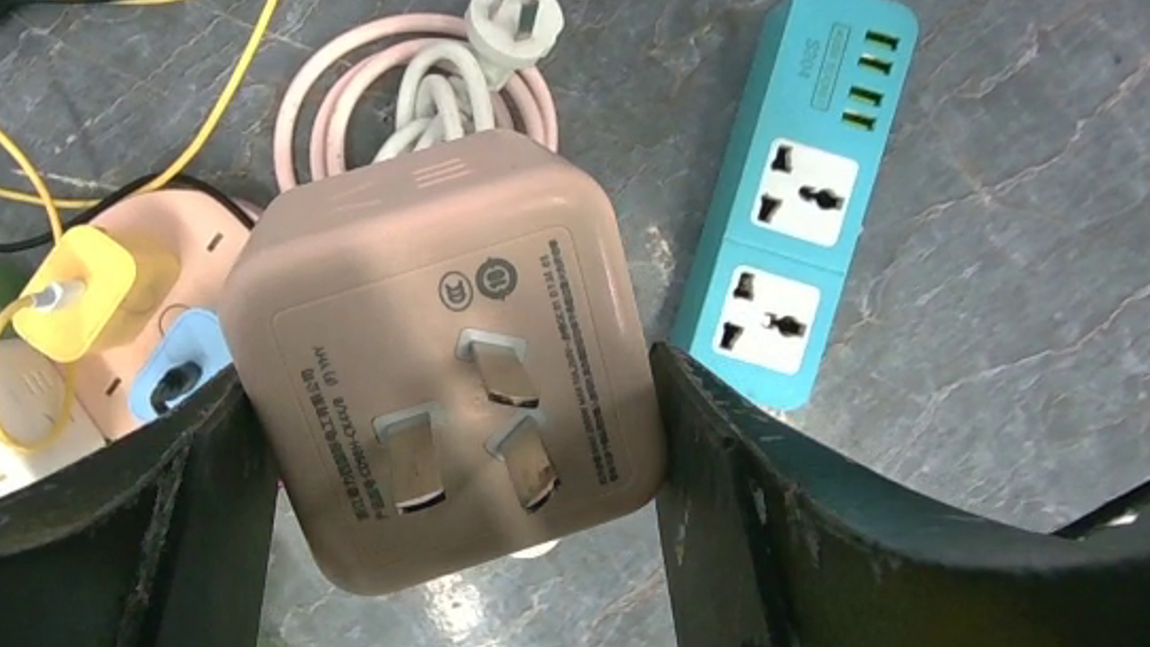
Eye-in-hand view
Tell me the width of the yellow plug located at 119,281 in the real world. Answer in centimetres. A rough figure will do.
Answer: 4 cm.
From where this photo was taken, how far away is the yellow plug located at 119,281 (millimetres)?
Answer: 266 mm.
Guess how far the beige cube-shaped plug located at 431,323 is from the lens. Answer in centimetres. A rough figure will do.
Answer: 11 cm.
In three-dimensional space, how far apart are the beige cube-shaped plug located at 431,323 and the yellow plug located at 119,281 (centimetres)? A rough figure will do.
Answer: 19 cm.
